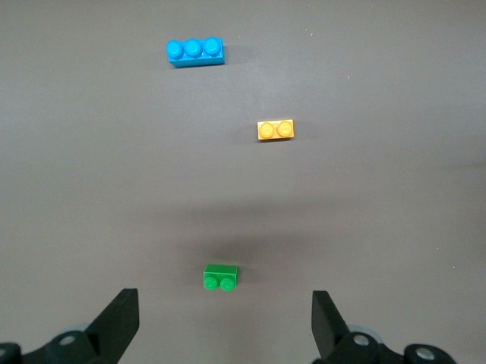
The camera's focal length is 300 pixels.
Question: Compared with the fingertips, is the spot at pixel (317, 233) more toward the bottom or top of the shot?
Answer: Top

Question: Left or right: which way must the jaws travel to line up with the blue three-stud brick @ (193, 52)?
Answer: Left

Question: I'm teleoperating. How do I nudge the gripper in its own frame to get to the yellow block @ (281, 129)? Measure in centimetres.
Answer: 7.2 cm to the right, then 12.9 cm up, then 36.3 cm forward

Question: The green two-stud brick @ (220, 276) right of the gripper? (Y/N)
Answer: N

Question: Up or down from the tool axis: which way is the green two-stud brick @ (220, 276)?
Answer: Down

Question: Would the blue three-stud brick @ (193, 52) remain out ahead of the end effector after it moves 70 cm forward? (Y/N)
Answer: N

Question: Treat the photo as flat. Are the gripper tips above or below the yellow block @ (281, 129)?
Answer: Below

